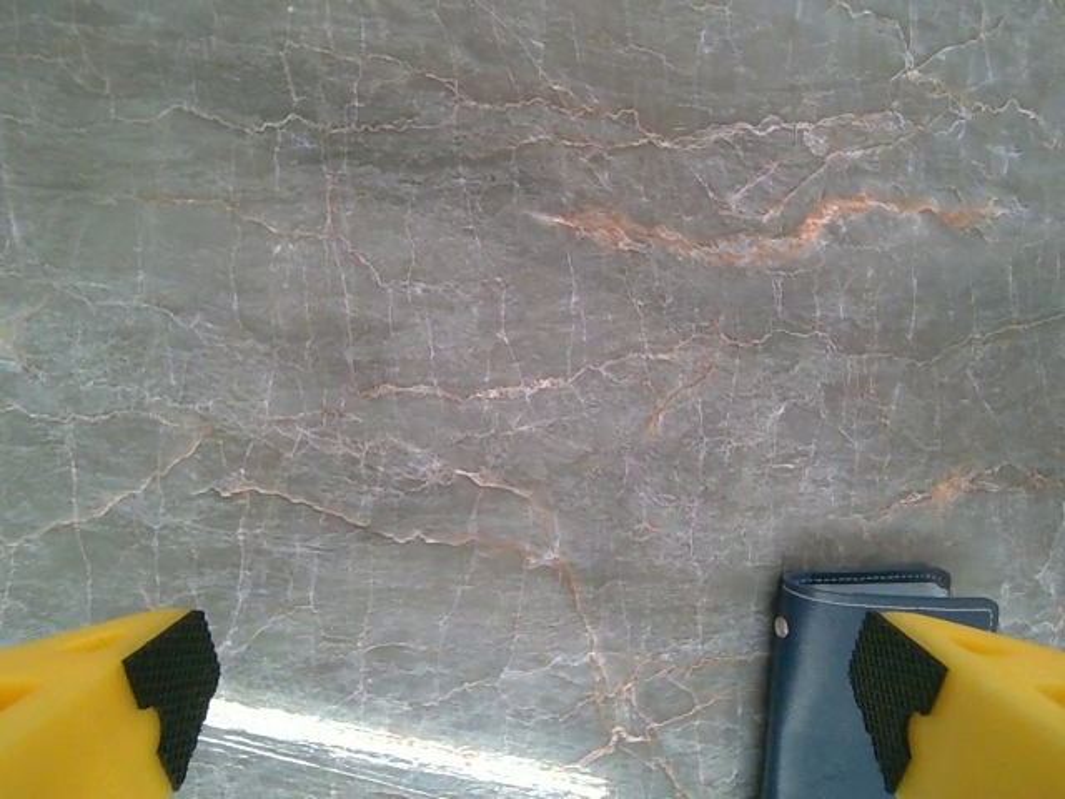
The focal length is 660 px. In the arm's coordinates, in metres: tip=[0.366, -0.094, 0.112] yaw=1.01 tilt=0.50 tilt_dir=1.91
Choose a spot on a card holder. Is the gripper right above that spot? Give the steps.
Card holder: pixel (819, 748)
Where the gripper would land: (424, 500)
Error right in the image ~ 0.125 m
Error up in the image ~ -0.092 m
Image right, in the arm's axes = (cos(yaw), sin(yaw)) = (cos(1.01), sin(1.01)) = (0.532, 0.847)
Image up, in the arm's axes = (-sin(yaw), cos(yaw)) = (-0.847, 0.532)
Move = error right * image right + error up * image up = 0.125 * (0.532, 0.847) + (-0.092) * (-0.847, 0.532) = (0.144, 0.057) m
Target = tip + move = (0.366, -0.094) + (0.144, 0.057) = (0.510, -0.037) m
Distance to move = sqrt(0.144**2 + 0.057**2) = 0.155 m
Lined up (within 0.02 m)? 0.155 >= 0.02, so no
